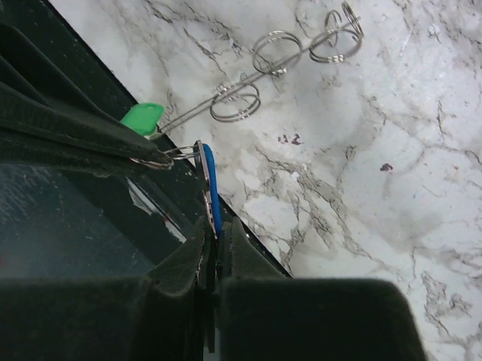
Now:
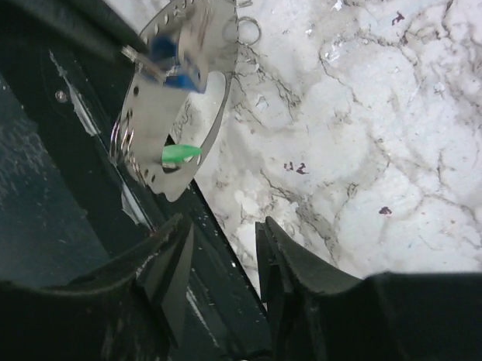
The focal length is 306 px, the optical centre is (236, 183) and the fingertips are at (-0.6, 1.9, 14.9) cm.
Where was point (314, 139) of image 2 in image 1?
[304, 108]
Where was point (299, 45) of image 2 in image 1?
[272, 9]
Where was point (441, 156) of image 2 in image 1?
[440, 105]
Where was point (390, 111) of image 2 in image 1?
[381, 66]
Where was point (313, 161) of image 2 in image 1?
[306, 130]
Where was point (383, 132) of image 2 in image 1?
[375, 90]
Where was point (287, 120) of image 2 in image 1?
[273, 93]
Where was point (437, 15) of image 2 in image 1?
out of view
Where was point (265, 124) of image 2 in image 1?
[251, 101]
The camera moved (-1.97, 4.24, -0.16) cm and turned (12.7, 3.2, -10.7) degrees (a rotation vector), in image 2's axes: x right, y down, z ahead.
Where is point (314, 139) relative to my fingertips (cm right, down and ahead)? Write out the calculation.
Match in image 1: (304, 108)
Lens distortion: small
Without the rotation = (304, 108) rotated by (-12.7, -3.2, 10.7) degrees = (291, 189)
Shift in y = 189 - 139 = 50 px
Pixels from centre = 189 - 183 = 6 px
Depth = (focal length * move down - pixels from centre * move ahead) / shift = (306 * 4.24 - 6 * (-0.16)) / 50 = (1297.44 - (-0.96)) / 50 = 1298.4 / 50 = 26.0 cm
Right of the camera = (x - centre x) * depth / focal length = (314 - 236) * 26.0 / 306 = 6.6 cm
Down from the camera = (y - centre y) * depth / focal length = (139 - 183) * 26.0 / 306 = -3.7 cm
From the fingertips = (right, down, depth) - fingertips = (6.6, -3.7, 26.0) - (-0.6, 1.9, 14.9) = (7.2, -5.6, 11.1) cm
Between the fingers? no
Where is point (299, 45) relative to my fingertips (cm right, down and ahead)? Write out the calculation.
Match in image 1: (272, 9)
Lens distortion: small
Without the rotation = (272, 9) rotated by (-12.7, -3.2, 10.7) degrees = (275, 97)
Shift in y = 97 - 45 = 52 px
Pixels from centre = 97 - 183 = -86 px
Depth = (focal length * move down - pixels from centre * move ahead) / shift = (306 * 4.24 - (-86) * (-0.16)) / 52 = (1297.44 - 13.76) / 52 = 1283.68 / 52 = 24.7 cm
Right of the camera = (x - centre x) * depth / focal length = (299 - 236) * 24.7 / 306 = 5.1 cm
Down from the camera = (y - centre y) * depth / focal length = (45 - 183) * 24.7 / 306 = -11.1 cm
From the fingertips = (right, down, depth) - fingertips = (5.1, -11.1, 24.7) - (-0.6, 1.9, 14.9) = (5.7, -13.0, 9.8) cm
Between the fingers? no
